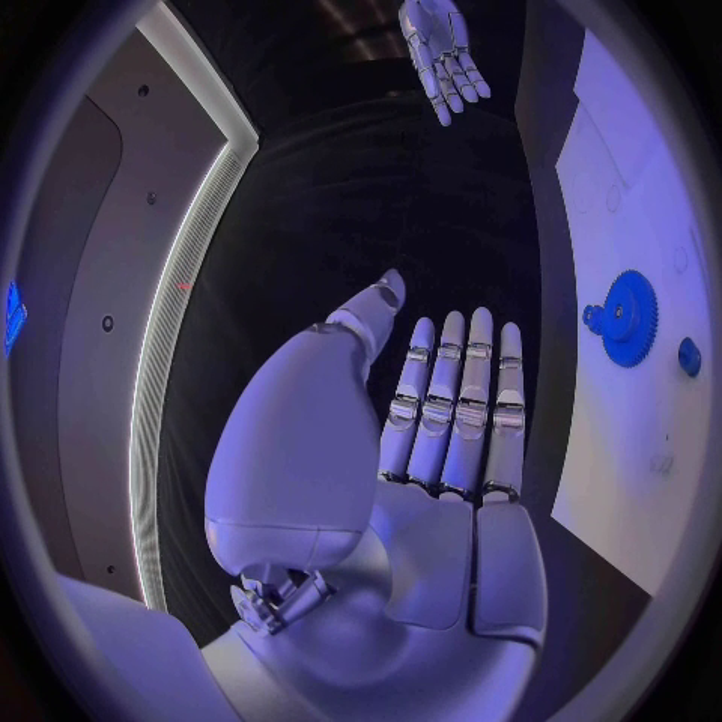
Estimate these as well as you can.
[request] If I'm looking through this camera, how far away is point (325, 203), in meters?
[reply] 0.721 meters.
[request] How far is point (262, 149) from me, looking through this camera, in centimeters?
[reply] 99.7 centimeters.
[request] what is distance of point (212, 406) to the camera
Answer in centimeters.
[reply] 75.7 centimeters.
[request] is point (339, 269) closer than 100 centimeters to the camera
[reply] Yes.
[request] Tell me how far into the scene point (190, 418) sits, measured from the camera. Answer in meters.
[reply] 0.802 meters.
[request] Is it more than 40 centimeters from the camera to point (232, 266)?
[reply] Yes.
